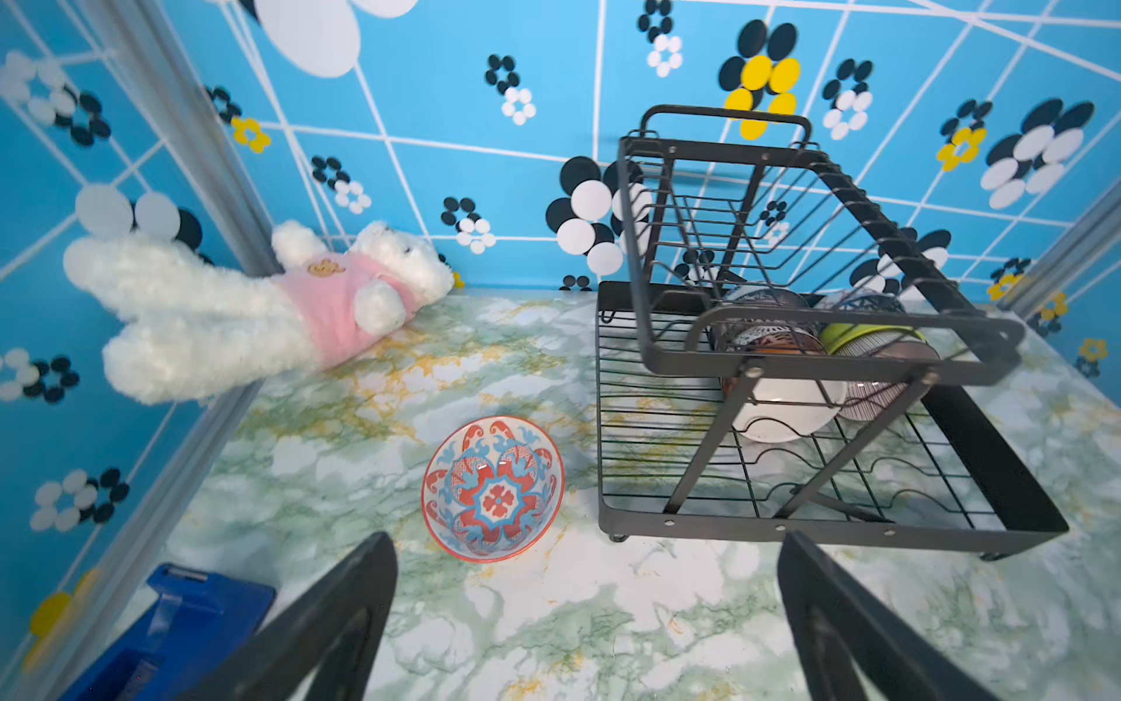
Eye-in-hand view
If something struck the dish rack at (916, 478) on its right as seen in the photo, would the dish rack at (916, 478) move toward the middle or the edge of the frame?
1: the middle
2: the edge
1: the middle
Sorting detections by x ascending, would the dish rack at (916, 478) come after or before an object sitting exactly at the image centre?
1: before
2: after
2: after
